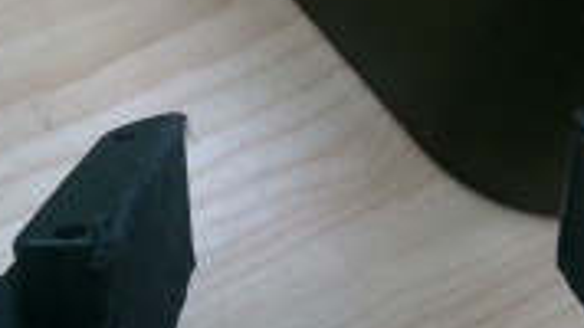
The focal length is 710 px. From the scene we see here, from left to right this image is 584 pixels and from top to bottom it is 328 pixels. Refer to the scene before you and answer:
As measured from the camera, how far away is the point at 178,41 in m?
0.185

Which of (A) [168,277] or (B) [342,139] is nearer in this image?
(A) [168,277]

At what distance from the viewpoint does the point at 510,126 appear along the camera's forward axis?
144mm

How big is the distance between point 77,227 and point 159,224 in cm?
1.5

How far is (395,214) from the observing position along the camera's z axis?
0.161 m

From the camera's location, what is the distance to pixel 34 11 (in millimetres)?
187

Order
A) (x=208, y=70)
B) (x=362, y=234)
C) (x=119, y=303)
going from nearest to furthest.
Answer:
(x=119, y=303), (x=362, y=234), (x=208, y=70)

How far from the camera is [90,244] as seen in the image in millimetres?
73

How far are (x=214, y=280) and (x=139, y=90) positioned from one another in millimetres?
54

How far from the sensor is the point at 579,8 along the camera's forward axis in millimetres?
116

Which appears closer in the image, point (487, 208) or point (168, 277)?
point (168, 277)

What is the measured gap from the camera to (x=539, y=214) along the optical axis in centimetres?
16.3

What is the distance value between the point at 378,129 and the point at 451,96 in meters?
0.026

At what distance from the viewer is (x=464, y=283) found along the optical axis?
15.3 cm

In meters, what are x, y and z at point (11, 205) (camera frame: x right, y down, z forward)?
(-0.059, 0.009, 0.155)

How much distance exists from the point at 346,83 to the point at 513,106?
0.053 m

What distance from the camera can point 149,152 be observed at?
0.304 feet

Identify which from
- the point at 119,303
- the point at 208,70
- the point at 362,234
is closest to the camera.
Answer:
the point at 119,303

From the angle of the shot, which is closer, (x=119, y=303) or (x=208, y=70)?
(x=119, y=303)

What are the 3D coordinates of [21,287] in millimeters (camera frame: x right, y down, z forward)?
(-28, 13, 74)

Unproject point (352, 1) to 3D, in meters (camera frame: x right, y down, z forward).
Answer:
(0.015, -0.038, 0.170)

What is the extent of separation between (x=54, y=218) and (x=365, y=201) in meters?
0.095
